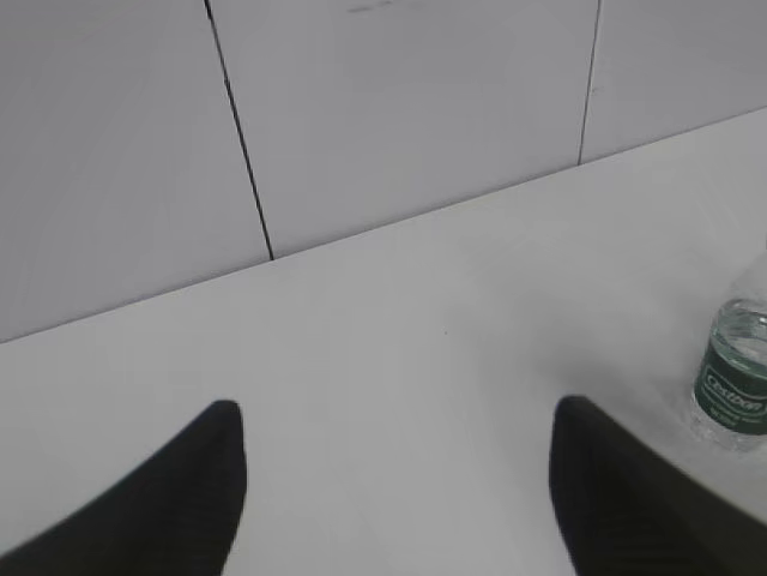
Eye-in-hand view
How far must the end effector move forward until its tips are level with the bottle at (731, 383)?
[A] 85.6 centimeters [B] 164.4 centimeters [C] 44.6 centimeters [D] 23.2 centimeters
D
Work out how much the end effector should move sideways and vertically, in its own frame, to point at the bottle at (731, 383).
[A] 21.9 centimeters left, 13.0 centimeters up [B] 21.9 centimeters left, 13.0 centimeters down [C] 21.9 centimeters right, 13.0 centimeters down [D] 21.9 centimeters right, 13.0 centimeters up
C
